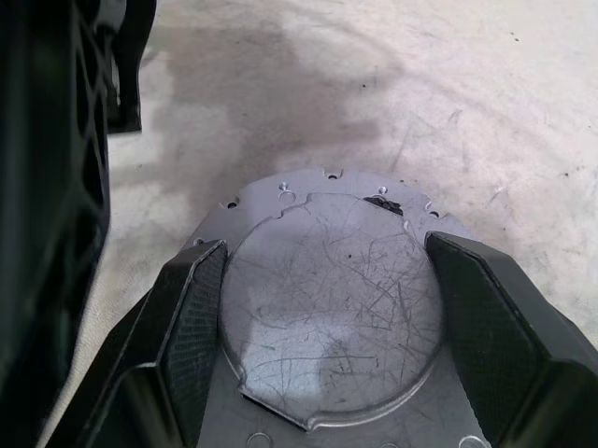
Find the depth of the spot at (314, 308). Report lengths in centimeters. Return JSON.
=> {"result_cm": 9}
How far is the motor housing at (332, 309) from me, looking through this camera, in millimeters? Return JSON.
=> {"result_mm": 91}
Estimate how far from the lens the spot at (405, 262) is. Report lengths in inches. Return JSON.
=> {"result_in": 4}
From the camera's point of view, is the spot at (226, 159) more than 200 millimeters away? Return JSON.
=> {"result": false}
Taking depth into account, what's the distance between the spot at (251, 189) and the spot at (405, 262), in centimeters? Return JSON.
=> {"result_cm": 5}
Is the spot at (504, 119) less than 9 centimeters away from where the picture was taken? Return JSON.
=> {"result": false}
